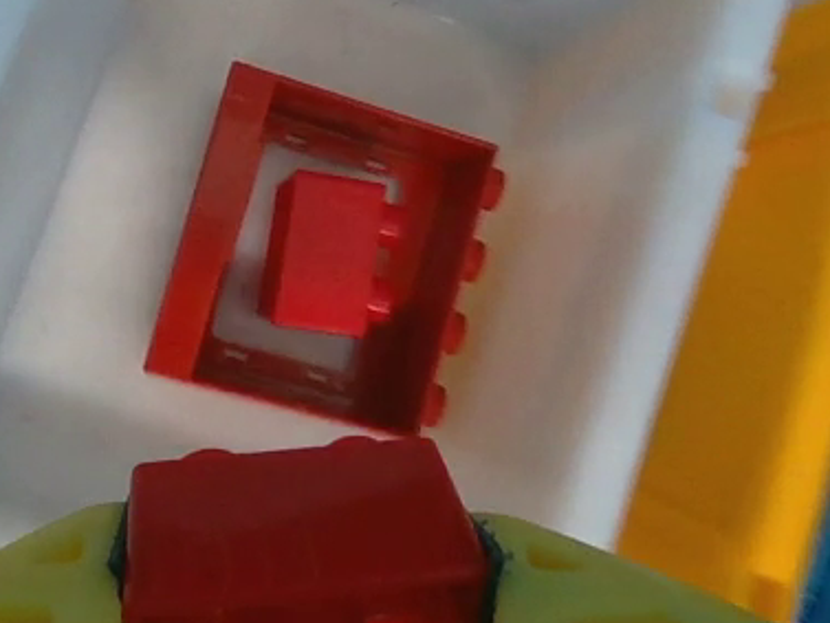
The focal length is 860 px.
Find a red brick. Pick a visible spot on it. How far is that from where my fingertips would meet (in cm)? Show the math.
Where the fingertips would meet: pixel (308, 564), depth ≈ 9.3 cm
Red brick: pixel (298, 571), depth ≈ 6.8 cm
Ahead = object depth − fingertip depth = 6.8 − 9.3 = -2.5 cm
Right of the fingertips ≈ -0.1 cm
Down from the fingertips ≈ -0.9 cm
Straight-line distance = √(ahead² + right² + down²) = √((-2.5)² + (-0.1)² + (-0.9)²) = 2.7 cm
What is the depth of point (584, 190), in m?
0.161
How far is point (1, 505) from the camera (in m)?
0.193
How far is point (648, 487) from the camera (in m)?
0.170
